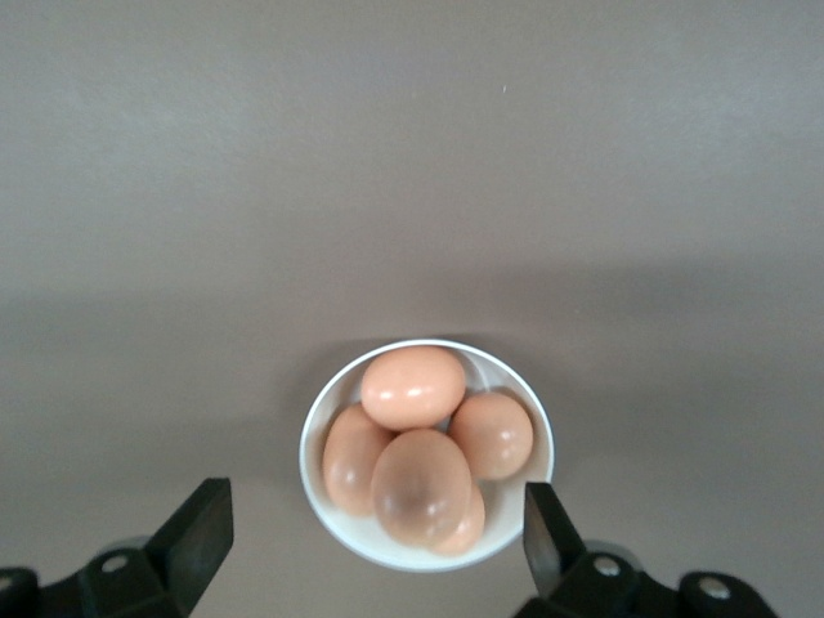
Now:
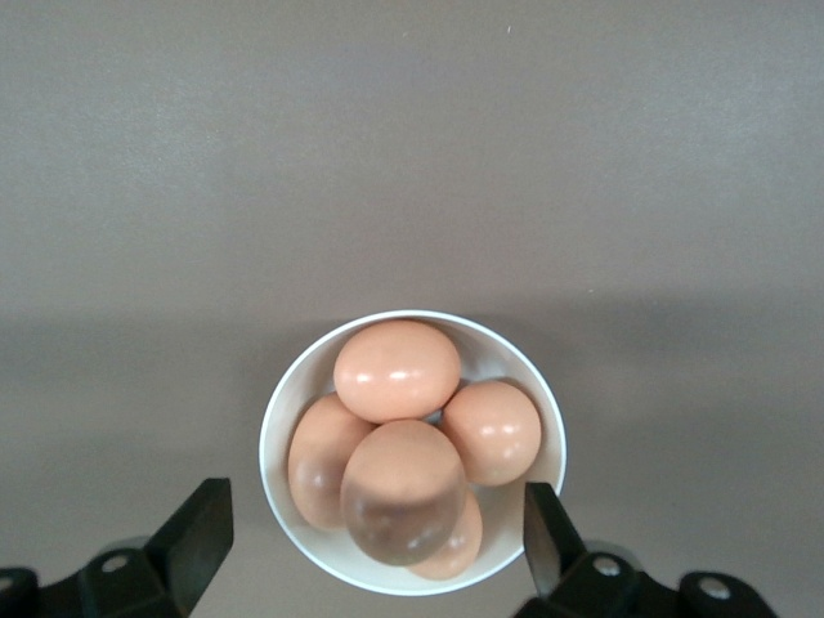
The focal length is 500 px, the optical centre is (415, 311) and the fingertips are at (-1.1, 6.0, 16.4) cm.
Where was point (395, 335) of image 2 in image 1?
[412, 359]
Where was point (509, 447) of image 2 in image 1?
[506, 449]
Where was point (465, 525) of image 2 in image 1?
[471, 513]
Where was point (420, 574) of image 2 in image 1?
[435, 553]
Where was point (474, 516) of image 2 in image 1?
[478, 504]
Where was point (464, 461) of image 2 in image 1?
[469, 461]
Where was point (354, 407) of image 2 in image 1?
[378, 419]
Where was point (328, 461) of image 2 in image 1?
[358, 462]
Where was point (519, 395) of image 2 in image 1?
[515, 406]
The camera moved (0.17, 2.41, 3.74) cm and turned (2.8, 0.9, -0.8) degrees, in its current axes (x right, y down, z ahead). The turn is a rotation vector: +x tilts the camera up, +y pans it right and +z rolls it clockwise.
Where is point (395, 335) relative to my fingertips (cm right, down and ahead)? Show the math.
Match in image 1: (412, 359)
Lens distortion: small
Corrected for the turn = (412, 359) rotated by (-2.8, -0.9, 0.8) degrees = (403, 384)
Shift in y = 384 - 335 = 49 px
Pixels from centre = 384 - 311 = 73 px
Depth = (focal length * move down - pixels from centre * move ahead) / shift = (500 * 2.41 - 73 * 3.74) / 49 = (1205 - 273.02) / 49 = 931.98 / 49 = 19.0 cm
Right of the camera = (x - centre x) * depth / focal length = (395 - 415) * 19.0 / 500 = -0.8 cm
Down from the camera = (y - centre y) * depth / focal length = (335 - 311) * 19.0 / 500 = 0.9 cm
Offset = (right, down, depth) - fingertips = (-0.8, 0.9, 19.0) - (-1.1, 6.0, 16.4) = (0.3, -5.1, 2.6) cm
Between the fingers? no
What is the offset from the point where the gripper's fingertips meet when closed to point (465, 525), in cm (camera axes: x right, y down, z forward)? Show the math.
Match in image 1: (471, 513)
Lens distortion: small
Corrected for the turn = (471, 513) rotated by (-2.8, -0.9, 0.8) degrees = (461, 542)
Shift in y = 542 - 525 = 17 px
Pixels from centre = 542 - 311 = 231 px
Depth = (focal length * move down - pixels from centre * move ahead) / shift = (500 * 2.41 - 231 * 3.74) / 17 = (1205 - 863.94) / 17 = 341.06 / 17 = 20.1 cm
Right of the camera = (x - centre x) * depth / focal length = (465 - 415) * 20.1 / 500 = 2.0 cm
Down from the camera = (y - centre y) * depth / focal length = (525 - 311) * 20.1 / 500 = 8.6 cm
Offset = (right, down, depth) - fingertips = (2.0, 8.6, 20.1) - (-1.1, 6.0, 16.4) = (3.1, 2.6, 3.7) cm
Between the fingers? no
